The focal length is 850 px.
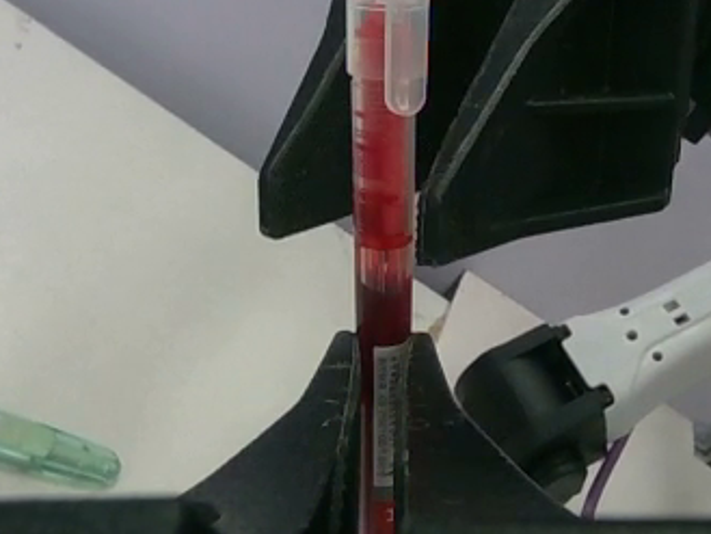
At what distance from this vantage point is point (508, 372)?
472mm

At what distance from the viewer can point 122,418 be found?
497mm

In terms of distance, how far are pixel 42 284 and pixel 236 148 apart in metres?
0.310

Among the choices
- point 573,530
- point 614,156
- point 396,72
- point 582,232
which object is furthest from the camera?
point 582,232

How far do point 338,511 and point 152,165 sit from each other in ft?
2.108

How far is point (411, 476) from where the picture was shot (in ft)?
0.299

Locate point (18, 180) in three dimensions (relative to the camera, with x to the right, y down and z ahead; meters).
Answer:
(-0.232, -0.060, 0.602)

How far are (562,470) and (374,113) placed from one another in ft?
1.200

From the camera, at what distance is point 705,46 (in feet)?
0.930

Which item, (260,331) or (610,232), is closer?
(260,331)

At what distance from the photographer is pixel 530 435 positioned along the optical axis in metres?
0.451

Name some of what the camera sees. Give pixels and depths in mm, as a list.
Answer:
- pen (381, 271): 139 mm

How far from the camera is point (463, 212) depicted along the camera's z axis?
14.7 cm

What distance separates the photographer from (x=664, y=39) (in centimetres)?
17.6

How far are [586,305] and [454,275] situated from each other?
0.129m

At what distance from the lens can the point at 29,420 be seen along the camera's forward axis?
1.483ft

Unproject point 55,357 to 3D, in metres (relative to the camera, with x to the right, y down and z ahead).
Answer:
(-0.174, 0.053, 0.505)

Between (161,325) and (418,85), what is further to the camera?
(161,325)
